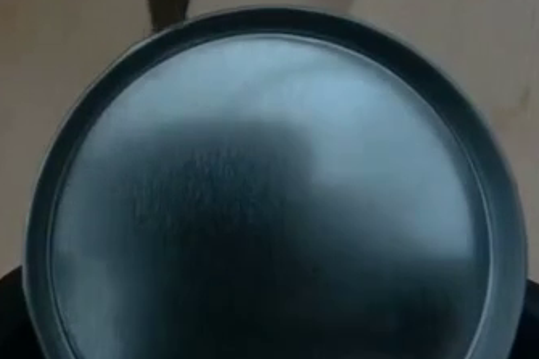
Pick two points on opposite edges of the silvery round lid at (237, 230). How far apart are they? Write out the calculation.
True span ~ 7.2 cm
Endpoints: (29, 230), (522, 230)
Span in the image = 522 - 29 = 493 px
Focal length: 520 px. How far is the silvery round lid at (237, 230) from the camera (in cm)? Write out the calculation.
Depth = focal length * true span / span in the image = 520 * 7.2 / 493 = 7.6 cm
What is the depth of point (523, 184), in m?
0.197
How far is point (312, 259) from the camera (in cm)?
7.6
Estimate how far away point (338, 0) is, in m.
0.193
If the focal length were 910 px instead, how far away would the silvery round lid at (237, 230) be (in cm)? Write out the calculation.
Depth = focal length * true span / span in the image = 910 * 7.2 / 493 = 13.3 cm
